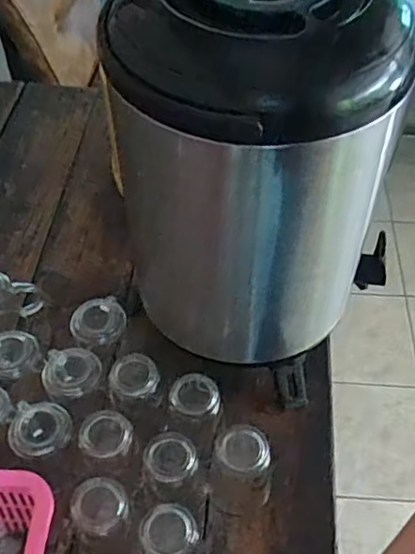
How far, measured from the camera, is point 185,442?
0.58 m

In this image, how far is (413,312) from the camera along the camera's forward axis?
162.6 centimetres

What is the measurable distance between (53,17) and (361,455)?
135.5cm

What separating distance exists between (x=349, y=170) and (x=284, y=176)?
0.202 feet

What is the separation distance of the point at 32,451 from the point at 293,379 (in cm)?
29.6

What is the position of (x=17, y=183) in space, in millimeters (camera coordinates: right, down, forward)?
(-300, -147, 954)

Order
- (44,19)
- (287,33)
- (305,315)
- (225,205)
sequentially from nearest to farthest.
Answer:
1. (287,33)
2. (225,205)
3. (305,315)
4. (44,19)

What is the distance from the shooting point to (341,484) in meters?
1.33

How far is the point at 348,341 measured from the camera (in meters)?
1.54

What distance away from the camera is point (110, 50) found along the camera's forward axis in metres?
0.45

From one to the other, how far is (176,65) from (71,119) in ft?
2.17

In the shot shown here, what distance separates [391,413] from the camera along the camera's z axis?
1462 millimetres

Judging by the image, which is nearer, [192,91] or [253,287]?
[192,91]

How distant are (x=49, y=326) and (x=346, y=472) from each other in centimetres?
88.4

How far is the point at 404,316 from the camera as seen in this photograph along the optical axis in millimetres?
1618

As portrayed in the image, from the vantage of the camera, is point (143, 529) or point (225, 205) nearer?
point (225, 205)

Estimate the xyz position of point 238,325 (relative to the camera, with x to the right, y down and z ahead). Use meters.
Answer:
(0.030, 0.048, 0.586)

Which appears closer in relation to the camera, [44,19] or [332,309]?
[332,309]

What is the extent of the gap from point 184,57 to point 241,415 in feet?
1.39

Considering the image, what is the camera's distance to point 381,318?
1.59 meters

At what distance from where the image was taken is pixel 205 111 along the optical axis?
411mm

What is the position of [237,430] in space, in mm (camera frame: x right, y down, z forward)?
(29, 153, 588)

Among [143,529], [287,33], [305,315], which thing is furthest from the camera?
[305,315]
